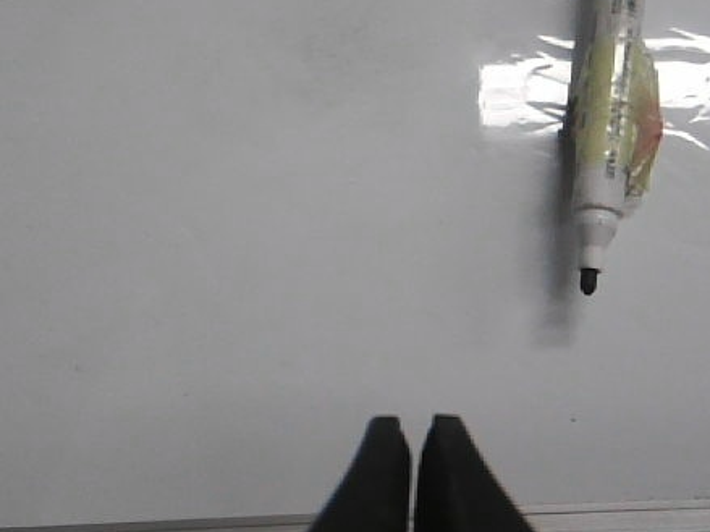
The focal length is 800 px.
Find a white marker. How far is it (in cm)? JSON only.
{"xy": [608, 104], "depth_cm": 24.3}
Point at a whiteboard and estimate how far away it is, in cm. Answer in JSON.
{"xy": [190, 183], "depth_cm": 26.2}
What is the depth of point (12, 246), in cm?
25.3
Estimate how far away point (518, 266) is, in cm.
25.6
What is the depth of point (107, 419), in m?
0.24
